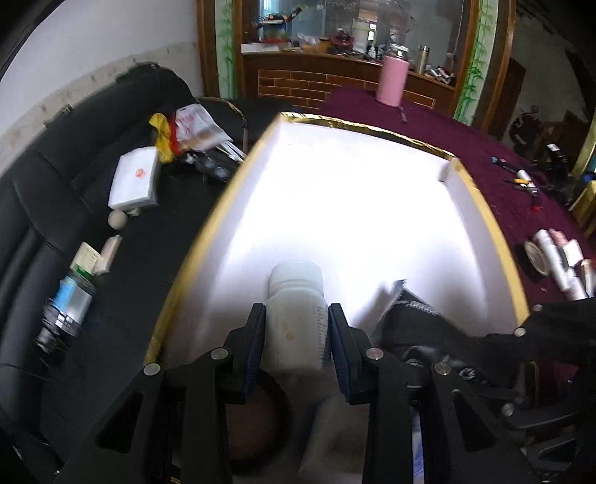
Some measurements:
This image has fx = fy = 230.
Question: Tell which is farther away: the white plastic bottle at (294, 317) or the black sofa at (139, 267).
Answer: the black sofa

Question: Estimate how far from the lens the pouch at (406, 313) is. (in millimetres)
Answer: around 107 mm

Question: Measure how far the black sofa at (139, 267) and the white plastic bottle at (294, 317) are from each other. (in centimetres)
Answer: around 61.4 cm

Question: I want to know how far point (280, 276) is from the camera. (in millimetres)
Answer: around 124 mm

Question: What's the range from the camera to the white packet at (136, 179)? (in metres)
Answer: around 0.616 m

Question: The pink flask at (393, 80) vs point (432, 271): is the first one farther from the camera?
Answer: yep

